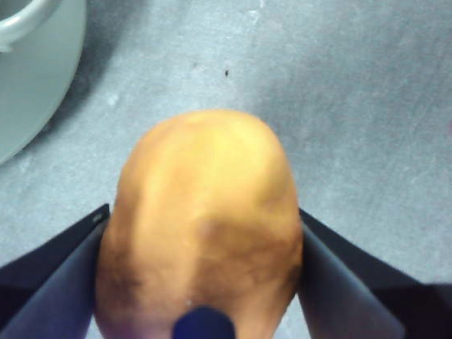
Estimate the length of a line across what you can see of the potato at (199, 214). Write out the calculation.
Actual span ≈ 5.2 cm
Opposite edges: (199, 111), (199, 305)
Span in the image = 305 - 111 = 194 px
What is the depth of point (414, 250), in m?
0.244
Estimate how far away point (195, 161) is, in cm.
9.1
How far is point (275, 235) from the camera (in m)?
0.093
